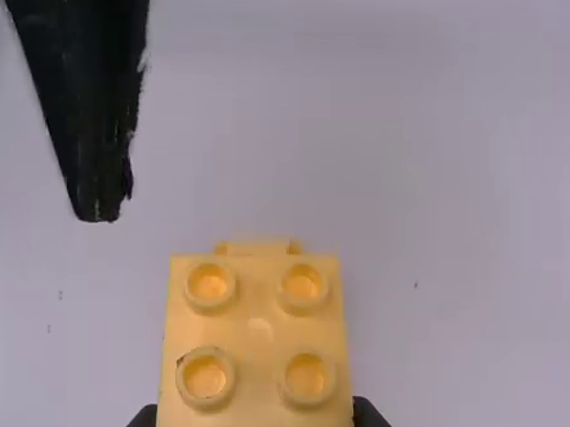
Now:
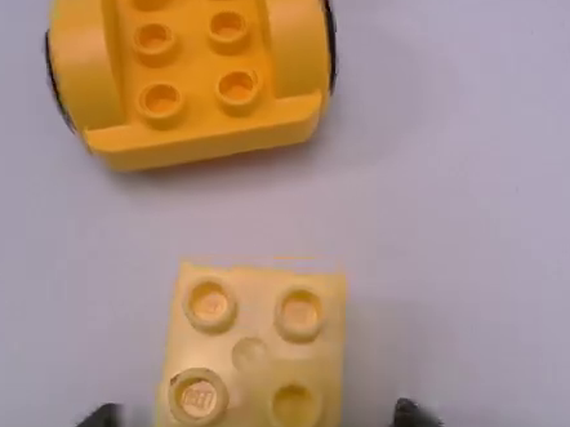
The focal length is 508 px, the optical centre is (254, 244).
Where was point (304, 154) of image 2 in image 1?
hidden
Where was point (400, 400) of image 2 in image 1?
on the gripper
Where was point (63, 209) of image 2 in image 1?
hidden
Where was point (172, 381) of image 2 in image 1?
moved
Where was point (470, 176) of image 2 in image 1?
out of view
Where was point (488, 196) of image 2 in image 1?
out of view
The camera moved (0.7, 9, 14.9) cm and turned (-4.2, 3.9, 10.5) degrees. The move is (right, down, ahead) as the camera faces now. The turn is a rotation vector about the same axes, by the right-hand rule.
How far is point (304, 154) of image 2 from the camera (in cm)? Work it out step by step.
Same point in image 1: hidden, so can't triangulate
Estimated depth ~ 12.4 cm
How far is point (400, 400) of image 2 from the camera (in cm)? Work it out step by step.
Same point in image 1: it moves with the camera, so can't triangulate
Estimated depth ~ 10.0 cm
